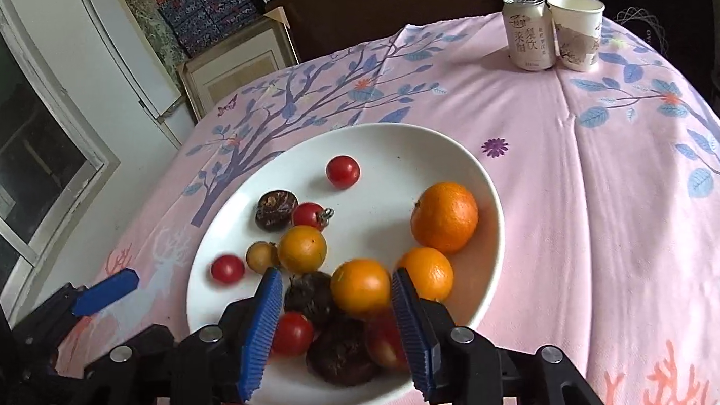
Q: the orange near column 446, row 214 or the red tomato near column 342, row 170 nearer to camera
A: the orange
Q: Is the red tomato near column 342, row 170 more than 1.9 cm in width?
A: yes
Q: How far away from the viewer does the white plate near column 401, row 159 sit, in centimeters?
A: roughly 27.9 cm
